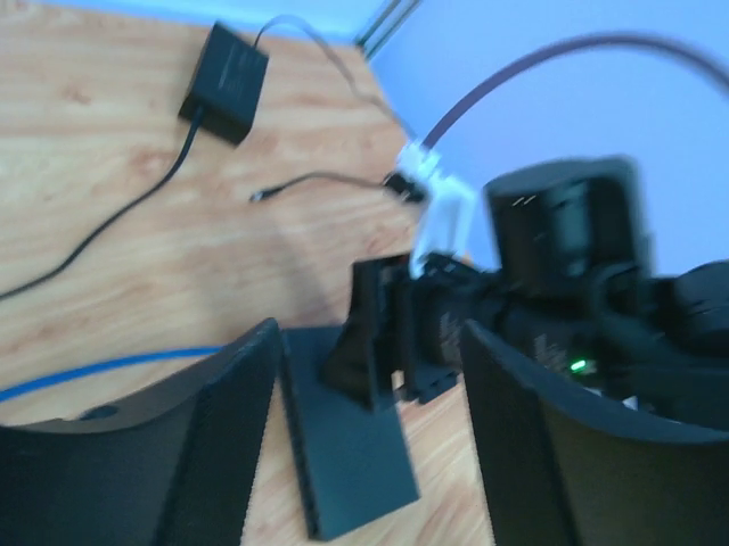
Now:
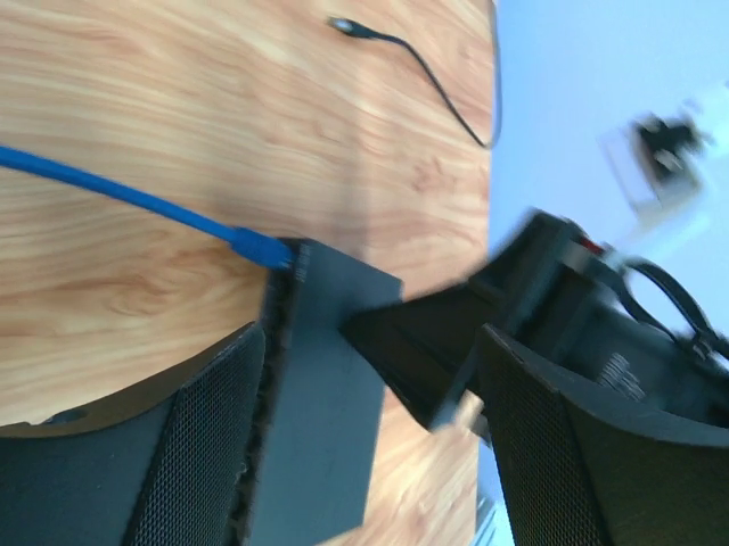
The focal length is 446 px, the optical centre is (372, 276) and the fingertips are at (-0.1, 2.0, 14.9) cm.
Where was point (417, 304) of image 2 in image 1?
[341, 343]
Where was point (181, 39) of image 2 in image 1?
[169, 266]
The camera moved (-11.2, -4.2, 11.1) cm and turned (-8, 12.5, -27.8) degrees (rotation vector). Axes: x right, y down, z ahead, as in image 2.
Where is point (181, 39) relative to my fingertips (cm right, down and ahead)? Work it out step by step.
Same point in image 1: (169, 266)
Lens distortion: small
Without the rotation = (169, 266) rotated by (8, -12.5, 27.8) degrees = (82, 64)
Parallax in x = 82 − 181 = -99 px
Pixels from centre = 82 − 372 = -290 px
Depth = (focal length × move right − pixels from centre × move ahead) / parallax = (446 × (-11.2) − (-290) × 11.1) / (-99) = (-4995.2 − (-3219)) / (-99) = -1776.2 / (-99) = 17.9 cm
Right of the camera ≈ -7.8 cm
Down from the camera ≈ -9.6 cm
Offset = (right, down, depth) − fingertips = (-7.8, -9.6, 17.9) − (-0.1, 2.0, 14.9) = (-7.7, -11.6, 3.0) cm
Between the fingers? no
